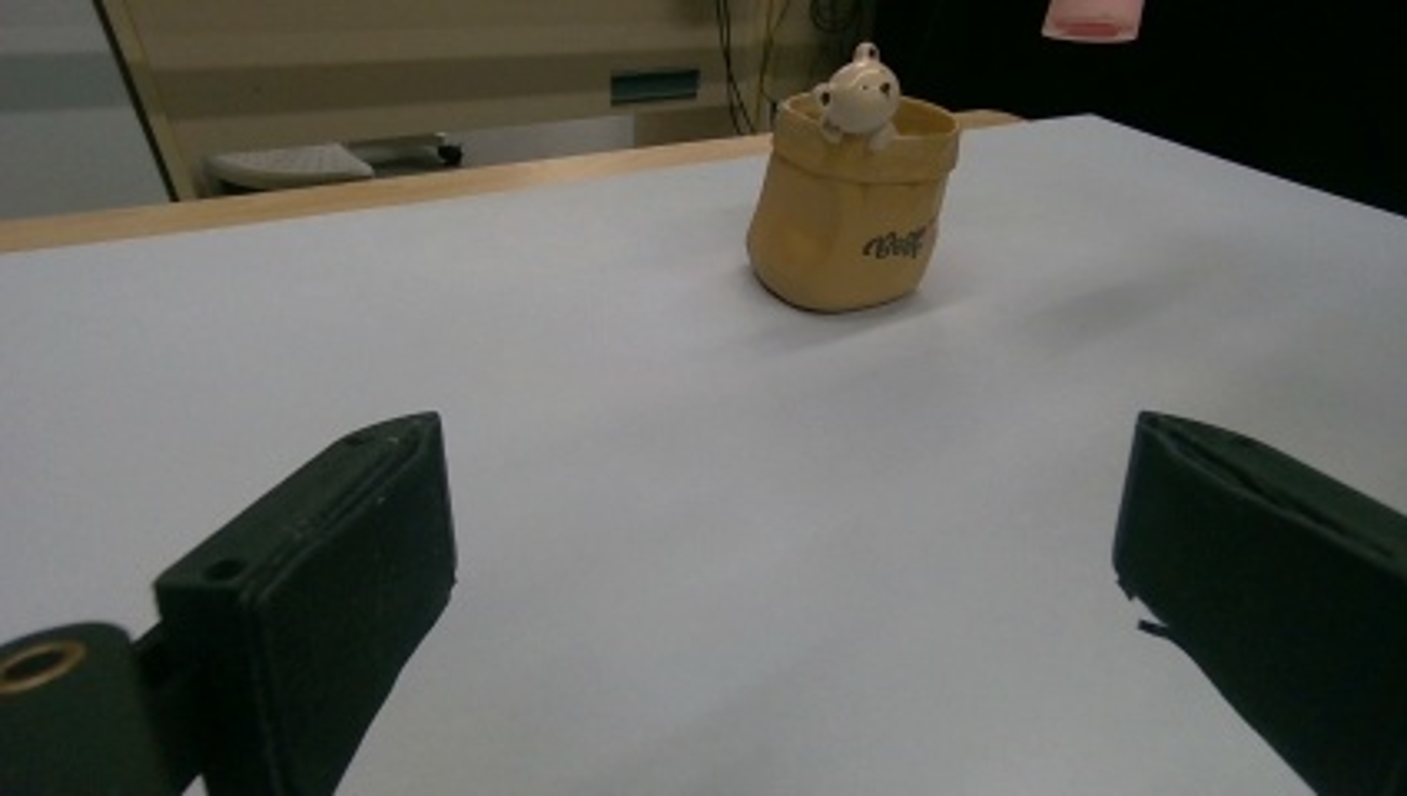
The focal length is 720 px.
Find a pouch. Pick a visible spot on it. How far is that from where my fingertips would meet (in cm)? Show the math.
Where the fingertips would meet: at (765, 445), depth ≈ 11.4 cm
Pouch: at (851, 207), depth ≈ 28.9 cm
Forward = object depth − fingertip depth = 28.9 − 11.4 = 17.5 cm
Right of the fingertips ≈ 4.9 cm
Down from the fingertips ≈ -8.4 cm
Distance = √(forward² + right² + down²) = √(17.5² + 4.9² + (-8.4)²) = 20.0 cm
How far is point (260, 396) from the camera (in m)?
0.244
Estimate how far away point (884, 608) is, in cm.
19.3
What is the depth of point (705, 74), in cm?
158.5
